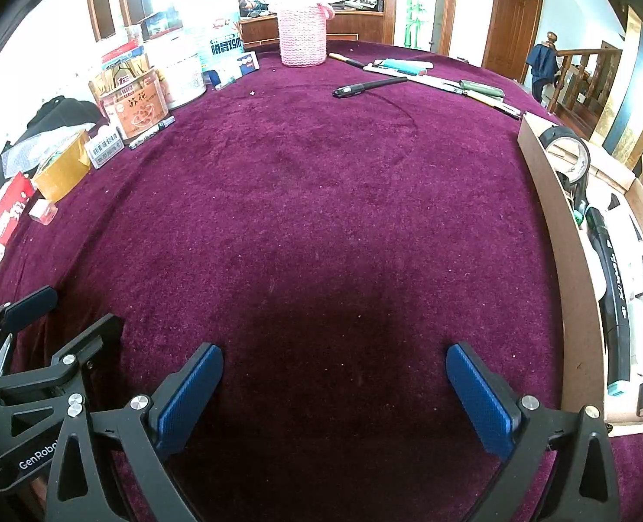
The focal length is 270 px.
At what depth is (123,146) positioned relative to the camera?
9.78 inches

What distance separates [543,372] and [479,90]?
39.2 cm

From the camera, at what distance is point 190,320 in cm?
12.1

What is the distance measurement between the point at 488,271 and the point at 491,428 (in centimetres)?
9.5

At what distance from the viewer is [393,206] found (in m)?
0.16

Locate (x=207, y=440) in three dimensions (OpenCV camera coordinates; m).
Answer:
(-0.050, 0.077, 0.088)

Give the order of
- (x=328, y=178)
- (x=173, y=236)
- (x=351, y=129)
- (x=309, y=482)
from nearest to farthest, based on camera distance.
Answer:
(x=309, y=482) < (x=173, y=236) < (x=328, y=178) < (x=351, y=129)

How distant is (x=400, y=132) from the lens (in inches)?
8.41

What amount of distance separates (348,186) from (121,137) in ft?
1.00

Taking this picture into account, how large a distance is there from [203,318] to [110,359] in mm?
68

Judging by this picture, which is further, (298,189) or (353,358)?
(298,189)

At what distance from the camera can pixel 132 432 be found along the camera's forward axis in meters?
0.05

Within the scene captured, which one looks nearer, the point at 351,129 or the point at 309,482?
the point at 309,482

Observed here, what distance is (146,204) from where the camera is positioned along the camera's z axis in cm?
17.5

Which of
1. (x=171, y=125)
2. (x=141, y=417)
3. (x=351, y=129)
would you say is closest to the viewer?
(x=141, y=417)

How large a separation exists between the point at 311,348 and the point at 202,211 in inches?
4.56

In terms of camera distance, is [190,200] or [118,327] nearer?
[118,327]

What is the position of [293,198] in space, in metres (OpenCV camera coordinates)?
(-0.018, -0.039, 0.165)

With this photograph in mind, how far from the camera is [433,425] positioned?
8.8cm

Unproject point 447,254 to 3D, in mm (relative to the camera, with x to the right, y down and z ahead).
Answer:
(70, -4, 137)

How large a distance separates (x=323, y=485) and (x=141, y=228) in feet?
0.62

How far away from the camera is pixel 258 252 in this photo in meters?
0.14

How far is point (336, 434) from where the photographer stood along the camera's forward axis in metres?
0.09
